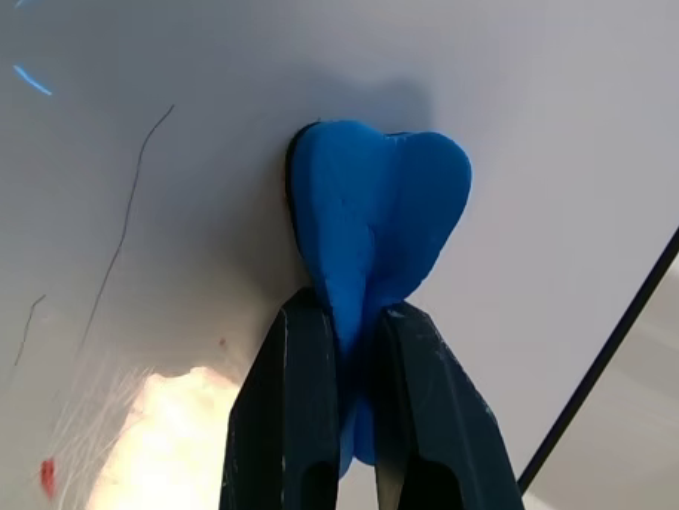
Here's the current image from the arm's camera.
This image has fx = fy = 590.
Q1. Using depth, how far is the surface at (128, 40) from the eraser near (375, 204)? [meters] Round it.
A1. 0.06m

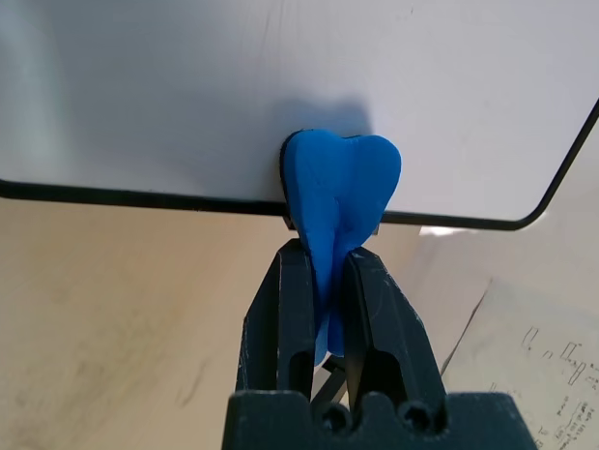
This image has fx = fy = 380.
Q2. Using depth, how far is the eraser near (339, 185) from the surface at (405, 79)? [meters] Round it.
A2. 0.05m

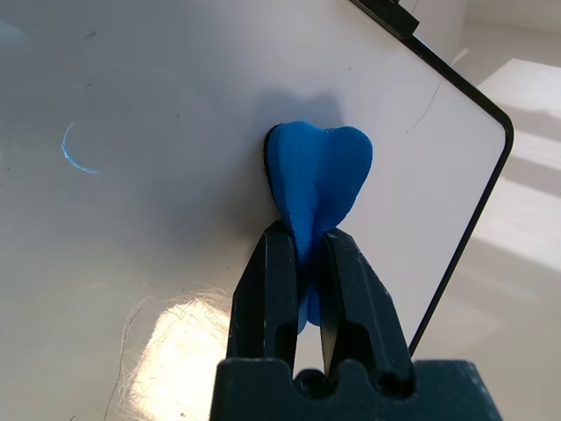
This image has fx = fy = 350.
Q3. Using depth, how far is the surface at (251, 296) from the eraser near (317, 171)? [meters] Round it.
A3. 0.05m

